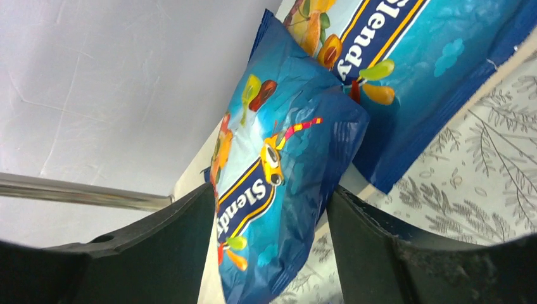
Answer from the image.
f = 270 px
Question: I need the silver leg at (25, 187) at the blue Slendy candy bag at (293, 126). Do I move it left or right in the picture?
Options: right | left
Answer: right

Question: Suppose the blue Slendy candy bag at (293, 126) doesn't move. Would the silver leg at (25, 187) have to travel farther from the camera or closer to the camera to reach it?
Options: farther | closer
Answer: closer

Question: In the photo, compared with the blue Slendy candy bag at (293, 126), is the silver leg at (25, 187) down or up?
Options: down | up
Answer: down

